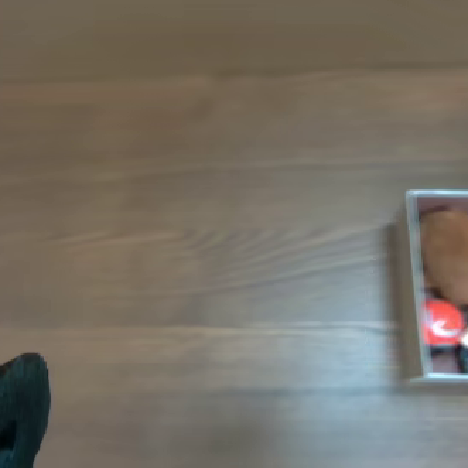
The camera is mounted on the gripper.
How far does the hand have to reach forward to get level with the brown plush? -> approximately 34.0 centimetres
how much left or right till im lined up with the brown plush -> right 19.5 centimetres
